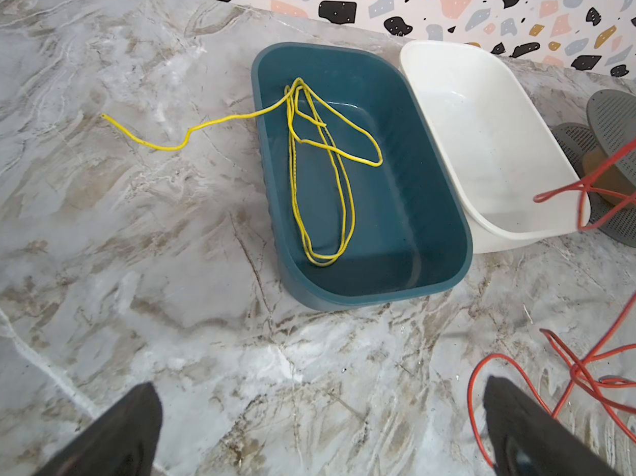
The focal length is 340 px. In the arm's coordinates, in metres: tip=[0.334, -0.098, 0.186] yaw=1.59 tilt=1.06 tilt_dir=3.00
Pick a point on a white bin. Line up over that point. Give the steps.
White bin: pixel (504, 159)
Going straight down, the gripper lands at: (249, 431)
Gap right in the image ≈ 0.287 m
Gap up in the image ≈ 0.275 m
Image right, in the arm's axes = (cos(yaw), sin(yaw)) = (cos(1.59), sin(1.59)) = (-0.019, 1.000)
Image up, in the arm's axes = (-sin(yaw), cos(yaw)) = (-1.000, -0.019)
Move = gap right * image right + gap up * image up = 0.287 * (-0.019, 1.000) + 0.275 * (-1.000, -0.019) = (-0.280, 0.282) m
Target = tip + move = (0.334, -0.098) + (-0.280, 0.282) = (0.054, 0.184) m
Distance to move = sqrt((-0.280)^2 + 0.282^2) = 0.397 m
Lined up before moving (within 0.02 m)? 0.397 >= 0.02, so no
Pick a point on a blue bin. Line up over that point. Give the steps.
Blue bin: pixel (406, 259)
Going straight down, the gripper lands at: (249, 431)
Gap right in the image ≈ 0.135 m
Gap up in the image ≈ 0.132 m
Image right, in the arm's axes = (cos(yaw), sin(yaw)) = (cos(1.59), sin(1.59)) = (-0.019, 1.000)
Image up, in the arm's axes = (-sin(yaw), cos(yaw)) = (-1.000, -0.019)
Move = gap right * image right + gap up * image up = 0.135 * (-0.019, 1.000) + 0.132 * (-1.000, -0.019) = (-0.135, 0.132) m
Target = tip + move = (0.334, -0.098) + (-0.135, 0.132) = (0.199, 0.034) m
Distance to move = sqrt((-0.135)^2 + 0.132^2) = 0.189 m
Lined up before moving (within 0.02 m)? 0.189 >= 0.02, so no
